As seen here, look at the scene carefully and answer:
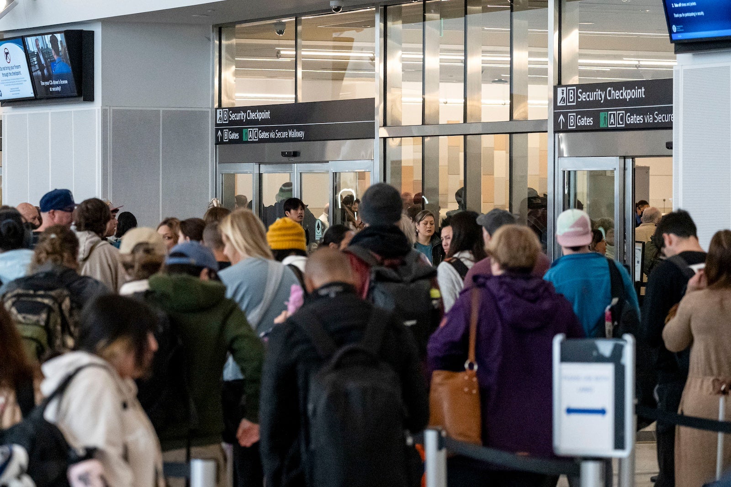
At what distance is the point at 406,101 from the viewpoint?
81.8 feet

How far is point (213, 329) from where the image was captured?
7207 millimetres

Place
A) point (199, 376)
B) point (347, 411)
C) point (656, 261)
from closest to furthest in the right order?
point (347, 411)
point (199, 376)
point (656, 261)

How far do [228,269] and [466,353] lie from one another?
197cm

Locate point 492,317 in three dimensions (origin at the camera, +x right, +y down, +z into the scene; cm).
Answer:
(48, 28, 704)

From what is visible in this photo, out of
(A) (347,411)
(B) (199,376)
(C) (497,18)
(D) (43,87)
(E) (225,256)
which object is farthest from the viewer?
(D) (43,87)

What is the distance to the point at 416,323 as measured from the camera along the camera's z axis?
784 centimetres

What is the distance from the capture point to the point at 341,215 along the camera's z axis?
2600cm

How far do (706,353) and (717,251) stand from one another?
21.6 inches

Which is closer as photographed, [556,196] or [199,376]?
[199,376]

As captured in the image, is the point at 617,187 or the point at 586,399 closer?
the point at 586,399

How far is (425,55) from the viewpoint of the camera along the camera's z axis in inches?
967

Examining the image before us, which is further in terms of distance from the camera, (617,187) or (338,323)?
(617,187)

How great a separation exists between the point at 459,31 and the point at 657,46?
164 inches

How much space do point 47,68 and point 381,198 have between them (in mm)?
21146

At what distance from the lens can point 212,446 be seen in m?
7.37

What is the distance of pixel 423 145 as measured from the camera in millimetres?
24484

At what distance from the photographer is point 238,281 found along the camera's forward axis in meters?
8.75

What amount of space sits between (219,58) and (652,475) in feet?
57.8

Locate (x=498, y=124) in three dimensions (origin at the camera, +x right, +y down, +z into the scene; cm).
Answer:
(161, -144, 2281)

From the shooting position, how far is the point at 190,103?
29.1 metres

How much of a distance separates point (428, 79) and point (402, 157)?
112 cm

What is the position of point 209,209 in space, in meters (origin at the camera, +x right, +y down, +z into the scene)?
(-1.05, -0.23, 12.66)
